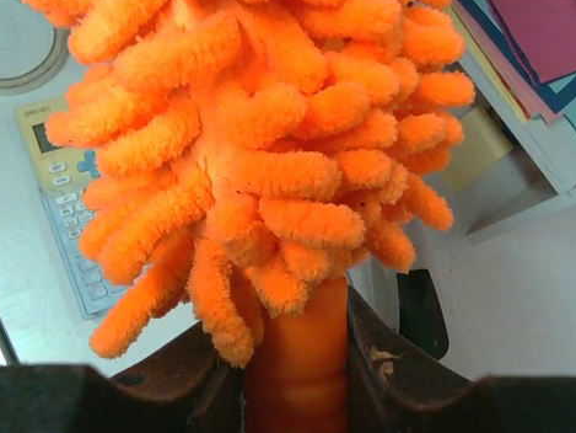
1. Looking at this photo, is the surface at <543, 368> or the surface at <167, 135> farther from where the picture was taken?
the surface at <543, 368>
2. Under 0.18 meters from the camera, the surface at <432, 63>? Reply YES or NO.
YES
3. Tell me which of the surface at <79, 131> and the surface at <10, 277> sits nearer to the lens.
the surface at <79, 131>
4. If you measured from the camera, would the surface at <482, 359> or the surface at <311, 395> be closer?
the surface at <311, 395>
